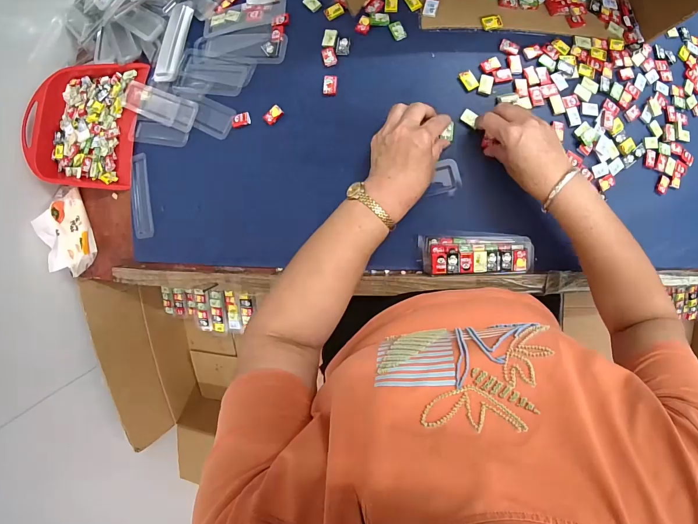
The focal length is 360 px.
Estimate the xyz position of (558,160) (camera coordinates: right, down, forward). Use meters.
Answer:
(0.221, -0.109, 0.325)

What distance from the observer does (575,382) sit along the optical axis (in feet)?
0.691

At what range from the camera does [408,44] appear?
0.410m

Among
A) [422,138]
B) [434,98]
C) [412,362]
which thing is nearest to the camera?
[412,362]

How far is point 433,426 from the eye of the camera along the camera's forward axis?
21.8 centimetres

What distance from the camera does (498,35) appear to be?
38.3cm

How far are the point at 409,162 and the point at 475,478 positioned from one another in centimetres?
30.9

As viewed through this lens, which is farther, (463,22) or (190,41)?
(190,41)

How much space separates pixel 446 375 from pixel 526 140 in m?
0.253

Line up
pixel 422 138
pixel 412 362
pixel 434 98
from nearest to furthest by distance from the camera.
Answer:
pixel 412 362 < pixel 422 138 < pixel 434 98

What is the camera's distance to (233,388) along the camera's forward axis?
29.2 cm

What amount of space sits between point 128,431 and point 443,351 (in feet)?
2.621

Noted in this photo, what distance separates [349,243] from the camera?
372 mm

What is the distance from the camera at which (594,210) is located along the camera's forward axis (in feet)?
1.011

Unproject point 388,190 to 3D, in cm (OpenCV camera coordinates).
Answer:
(4.1, -7.6, 37.7)

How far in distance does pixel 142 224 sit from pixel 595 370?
637 millimetres

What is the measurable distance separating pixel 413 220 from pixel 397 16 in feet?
0.936

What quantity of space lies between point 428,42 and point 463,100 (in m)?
0.096

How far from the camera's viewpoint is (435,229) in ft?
1.478

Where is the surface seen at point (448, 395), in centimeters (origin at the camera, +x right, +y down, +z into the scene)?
(6.8, 9.6, 23.6)

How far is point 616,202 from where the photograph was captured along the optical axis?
393 mm

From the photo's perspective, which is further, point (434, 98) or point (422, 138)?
point (434, 98)
